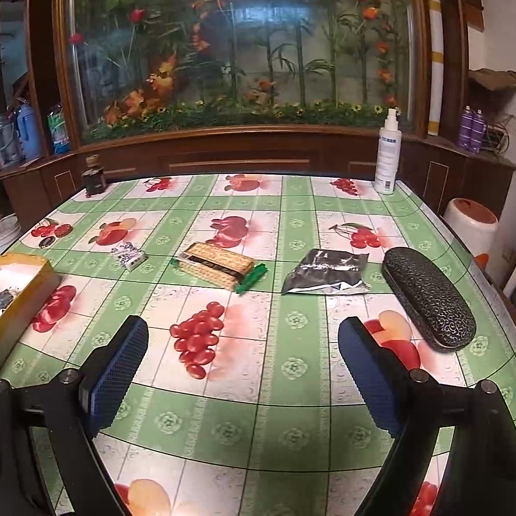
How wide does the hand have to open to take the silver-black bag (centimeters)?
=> roughly 8.1 centimetres
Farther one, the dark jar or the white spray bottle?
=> the dark jar
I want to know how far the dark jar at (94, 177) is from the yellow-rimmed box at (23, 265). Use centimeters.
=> roughly 31.9 centimetres
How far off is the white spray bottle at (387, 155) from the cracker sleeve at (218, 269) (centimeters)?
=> roughly 39.3 centimetres
